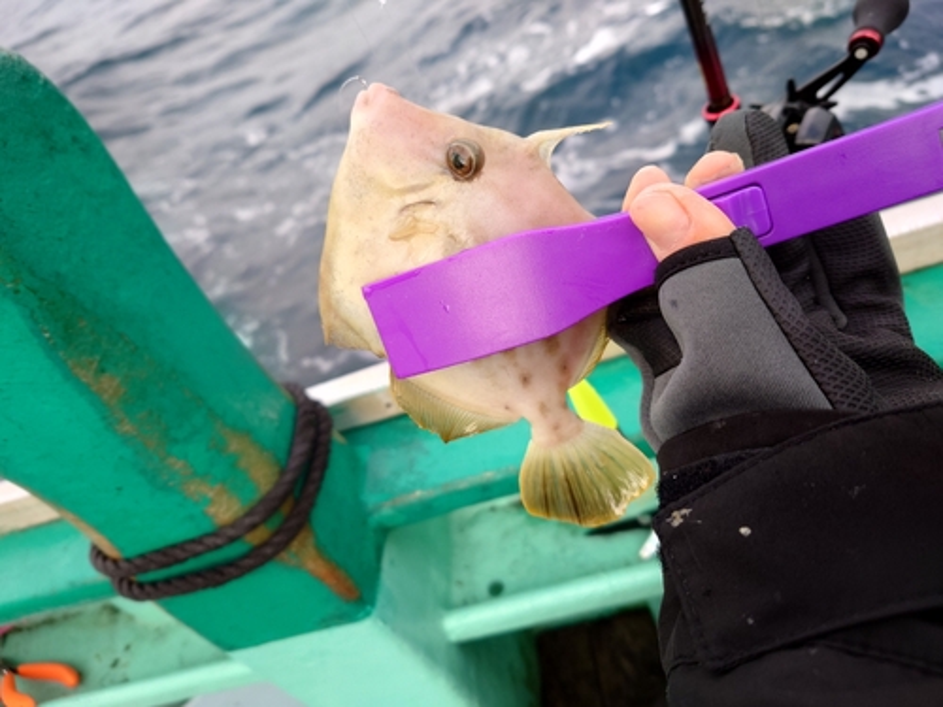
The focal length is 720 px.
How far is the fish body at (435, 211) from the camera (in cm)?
27.0
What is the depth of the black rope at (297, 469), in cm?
32.8
